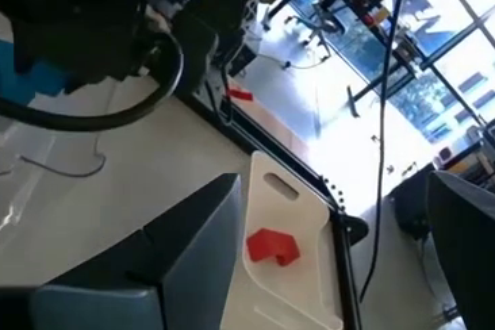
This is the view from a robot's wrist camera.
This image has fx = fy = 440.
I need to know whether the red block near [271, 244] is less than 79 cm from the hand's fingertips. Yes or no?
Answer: Yes.
